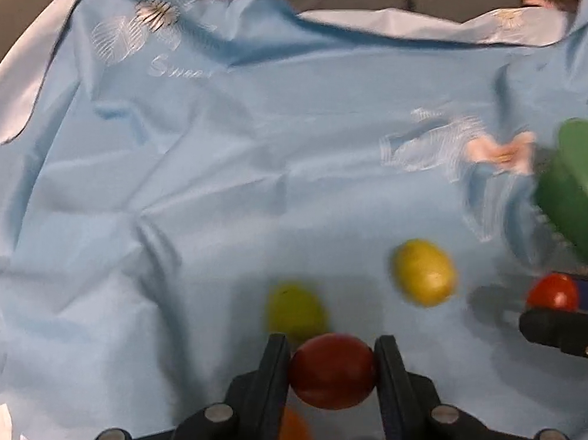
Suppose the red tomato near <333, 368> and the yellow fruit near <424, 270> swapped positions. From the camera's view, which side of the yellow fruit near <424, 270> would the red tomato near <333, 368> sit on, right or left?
Right
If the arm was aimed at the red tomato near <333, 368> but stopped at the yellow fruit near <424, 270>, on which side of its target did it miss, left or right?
Right
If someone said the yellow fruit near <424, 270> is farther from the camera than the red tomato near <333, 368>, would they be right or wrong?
Right
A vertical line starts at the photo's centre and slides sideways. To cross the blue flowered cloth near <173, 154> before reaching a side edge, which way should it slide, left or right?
Left
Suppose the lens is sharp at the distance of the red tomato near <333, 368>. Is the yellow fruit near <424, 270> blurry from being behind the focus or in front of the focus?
Behind the focus
